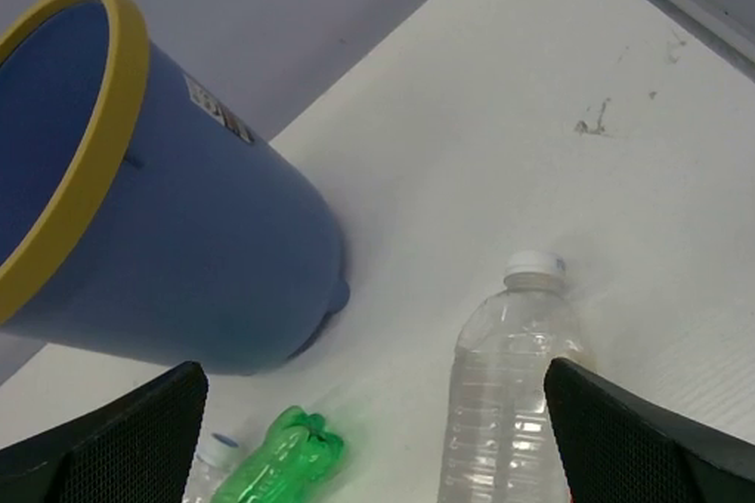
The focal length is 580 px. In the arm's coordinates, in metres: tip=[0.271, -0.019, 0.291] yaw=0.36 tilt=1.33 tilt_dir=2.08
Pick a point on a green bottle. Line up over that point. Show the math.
Green bottle: pixel (269, 491)
Where the gripper would land: (619, 469)
Gap right in the picture ≈ -0.251 m
Gap up in the picture ≈ -0.005 m
Picture right, in the arm's axes = (cos(yaw), sin(yaw)) = (cos(0.36), sin(0.36)) = (0.936, 0.352)
Picture up, in the arm's axes = (-sin(yaw), cos(yaw)) = (-0.352, 0.936)
Move = gap right × picture right + gap up × picture up = -0.251 × (0.936, 0.352) + (-0.005) × (-0.352, 0.936) = (-0.233, -0.093) m
Target = tip + move = (0.271, -0.019) + (-0.233, -0.093) = (0.038, -0.112) m
Distance to move = √((-0.233)² + (-0.093)²) = 0.251 m
Lined up already (within 0.02 m)? 0.251 ≥ 0.02, so no
